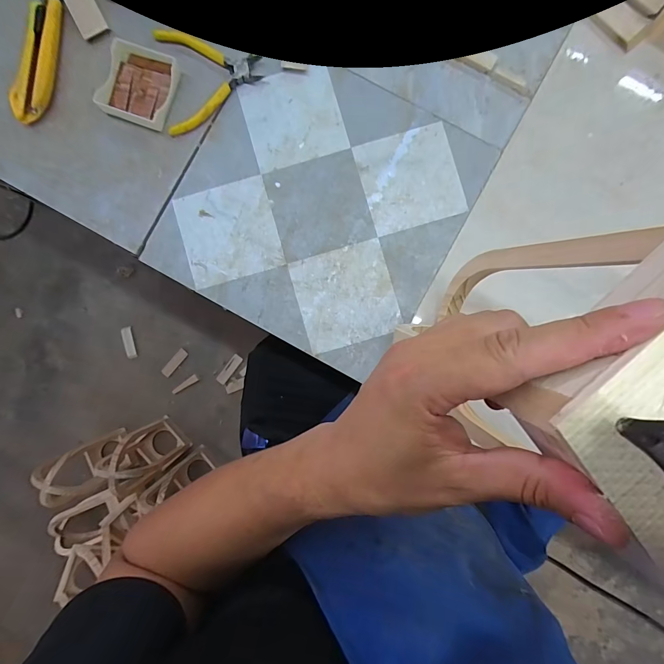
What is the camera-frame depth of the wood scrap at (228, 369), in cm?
110.1
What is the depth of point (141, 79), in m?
0.39
